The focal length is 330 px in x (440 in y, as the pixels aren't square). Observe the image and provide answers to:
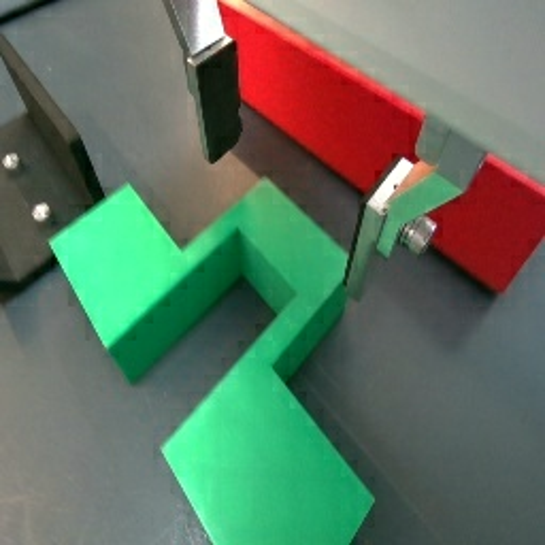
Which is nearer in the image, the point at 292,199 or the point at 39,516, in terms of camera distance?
the point at 39,516

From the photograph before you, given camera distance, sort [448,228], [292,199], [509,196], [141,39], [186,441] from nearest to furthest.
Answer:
[186,441] → [509,196] → [448,228] → [292,199] → [141,39]

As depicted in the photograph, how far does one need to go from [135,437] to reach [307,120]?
0.560 ft

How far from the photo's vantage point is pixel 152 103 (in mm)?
265

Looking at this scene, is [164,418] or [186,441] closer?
[186,441]

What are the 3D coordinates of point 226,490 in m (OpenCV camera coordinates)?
(-0.013, 0.055, 0.111)

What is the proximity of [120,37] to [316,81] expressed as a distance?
0.731 feet

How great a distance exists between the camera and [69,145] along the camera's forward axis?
168mm

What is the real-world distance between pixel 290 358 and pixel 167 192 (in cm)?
12.5

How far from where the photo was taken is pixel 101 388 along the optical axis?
0.521 feet

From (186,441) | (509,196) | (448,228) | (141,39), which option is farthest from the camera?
(141,39)

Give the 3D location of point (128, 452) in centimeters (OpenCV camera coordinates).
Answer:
(-6.1, 6.0, 14.5)

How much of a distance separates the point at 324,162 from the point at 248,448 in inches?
6.23

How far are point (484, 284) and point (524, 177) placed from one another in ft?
0.18

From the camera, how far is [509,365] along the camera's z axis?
0.16 meters

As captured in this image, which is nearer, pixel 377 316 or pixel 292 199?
pixel 377 316

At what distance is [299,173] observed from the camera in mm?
224

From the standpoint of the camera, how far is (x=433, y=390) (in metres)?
0.16

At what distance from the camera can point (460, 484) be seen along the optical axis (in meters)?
0.14

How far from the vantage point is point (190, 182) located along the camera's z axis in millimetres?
223

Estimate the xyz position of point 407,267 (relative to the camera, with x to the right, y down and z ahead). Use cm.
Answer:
(8.0, -0.2, 18.8)

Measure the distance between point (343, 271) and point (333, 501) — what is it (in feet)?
0.24

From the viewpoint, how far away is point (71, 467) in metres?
0.14
